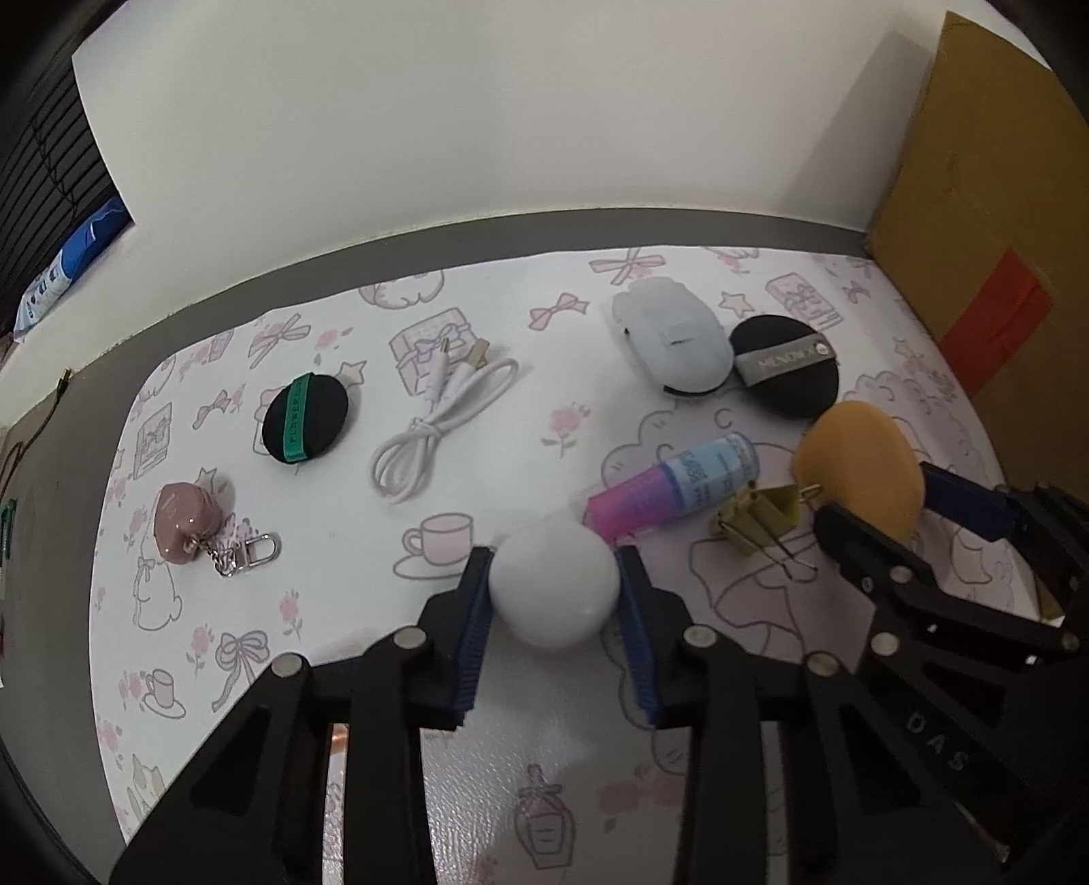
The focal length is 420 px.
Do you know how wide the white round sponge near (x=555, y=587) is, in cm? 3.4 cm.
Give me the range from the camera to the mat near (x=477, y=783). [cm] 9.6 cm.
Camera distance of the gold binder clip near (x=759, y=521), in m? 0.112 m.
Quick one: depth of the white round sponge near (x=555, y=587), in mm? 102 mm.
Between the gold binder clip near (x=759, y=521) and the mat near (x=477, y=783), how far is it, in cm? 11.7 cm.
